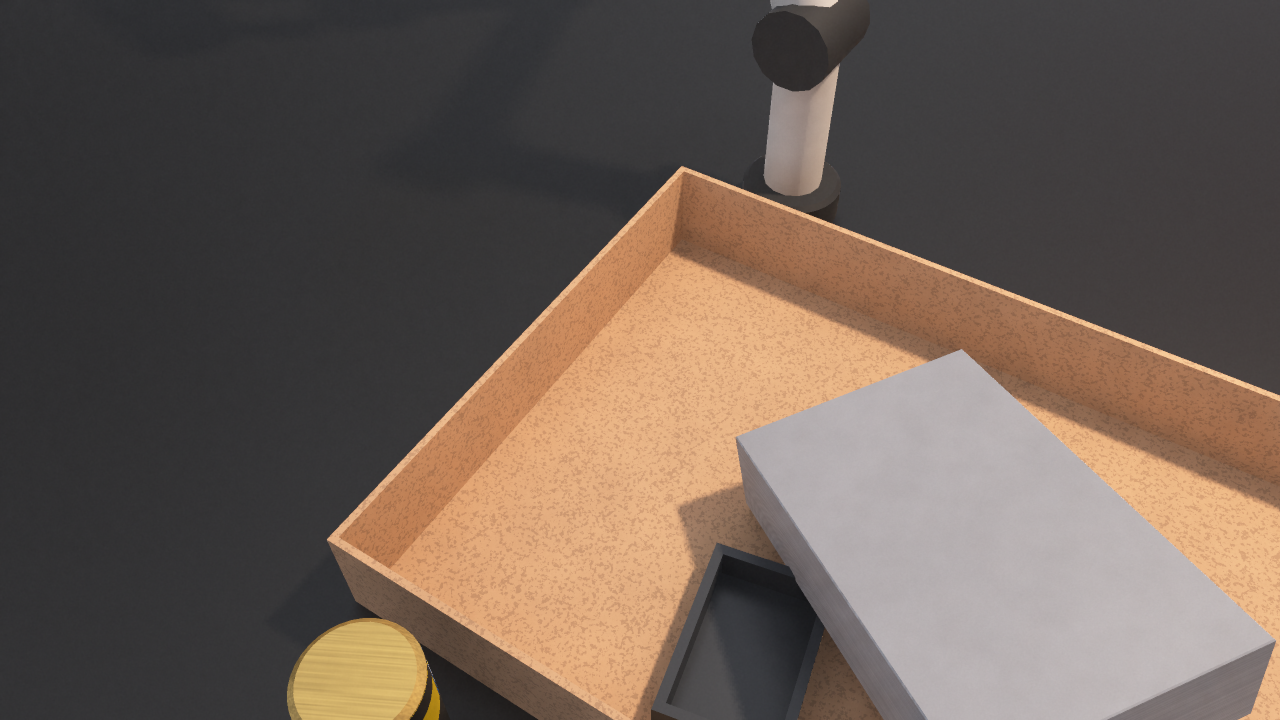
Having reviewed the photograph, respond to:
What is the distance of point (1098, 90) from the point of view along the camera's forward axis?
993 mm

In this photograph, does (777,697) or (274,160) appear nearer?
(777,697)

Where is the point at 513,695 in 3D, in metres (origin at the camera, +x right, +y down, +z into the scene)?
(-0.073, 0.194, 0.587)

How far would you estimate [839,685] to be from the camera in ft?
1.969

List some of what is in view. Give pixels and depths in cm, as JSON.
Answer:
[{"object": "tray", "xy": [742, 645], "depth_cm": 61.4}]

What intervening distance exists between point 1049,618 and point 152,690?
50.8 centimetres

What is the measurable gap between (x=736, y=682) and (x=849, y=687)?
2.63 inches

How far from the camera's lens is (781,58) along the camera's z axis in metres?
0.742

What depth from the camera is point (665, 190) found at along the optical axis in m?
0.786

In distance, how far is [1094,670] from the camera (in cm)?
47.4

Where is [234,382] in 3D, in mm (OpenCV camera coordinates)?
(-304, 17, 762)

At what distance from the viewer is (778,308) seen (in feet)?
2.630

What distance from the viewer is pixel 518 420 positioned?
72.7 cm

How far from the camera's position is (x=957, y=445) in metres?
0.598

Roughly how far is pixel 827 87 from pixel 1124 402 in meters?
0.313

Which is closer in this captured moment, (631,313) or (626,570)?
(626,570)

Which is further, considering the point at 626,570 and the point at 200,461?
the point at 200,461

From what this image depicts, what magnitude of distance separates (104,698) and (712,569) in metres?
0.370
